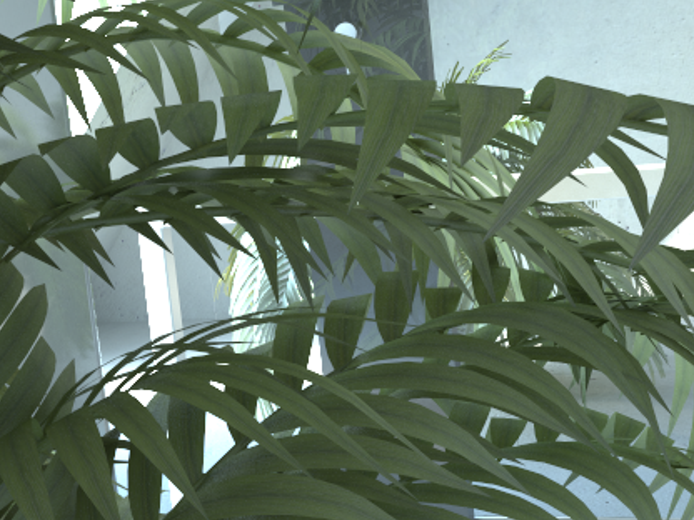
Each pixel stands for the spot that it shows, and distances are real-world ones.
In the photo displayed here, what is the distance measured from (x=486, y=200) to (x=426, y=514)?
13 cm

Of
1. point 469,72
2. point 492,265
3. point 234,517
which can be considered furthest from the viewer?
point 469,72

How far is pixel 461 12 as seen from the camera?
1.67m

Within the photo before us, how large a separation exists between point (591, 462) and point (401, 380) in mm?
113

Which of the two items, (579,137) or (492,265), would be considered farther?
(492,265)

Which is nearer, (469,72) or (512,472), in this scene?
(512,472)

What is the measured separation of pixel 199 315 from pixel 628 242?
1288 millimetres

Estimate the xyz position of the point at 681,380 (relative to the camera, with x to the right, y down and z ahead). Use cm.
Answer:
(17, 6, 77)

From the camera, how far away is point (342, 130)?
751 millimetres

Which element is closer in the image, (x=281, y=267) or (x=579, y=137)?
(x=579, y=137)

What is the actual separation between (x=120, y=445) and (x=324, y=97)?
24 centimetres

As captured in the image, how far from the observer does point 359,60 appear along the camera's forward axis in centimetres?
68

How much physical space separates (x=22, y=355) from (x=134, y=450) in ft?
0.19

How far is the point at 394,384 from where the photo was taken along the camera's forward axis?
56cm

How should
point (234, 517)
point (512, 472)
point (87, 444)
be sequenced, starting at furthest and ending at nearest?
1. point (512, 472)
2. point (234, 517)
3. point (87, 444)

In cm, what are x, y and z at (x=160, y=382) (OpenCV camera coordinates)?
(-6, 4, 46)

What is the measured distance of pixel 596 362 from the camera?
23.0 inches

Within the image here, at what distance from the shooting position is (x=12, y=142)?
183 cm

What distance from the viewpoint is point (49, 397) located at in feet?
1.90

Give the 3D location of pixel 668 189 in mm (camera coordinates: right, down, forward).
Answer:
(70, -16, 335)

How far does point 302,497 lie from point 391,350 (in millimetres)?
79

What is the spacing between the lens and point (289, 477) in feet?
1.75

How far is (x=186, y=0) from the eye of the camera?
64 cm
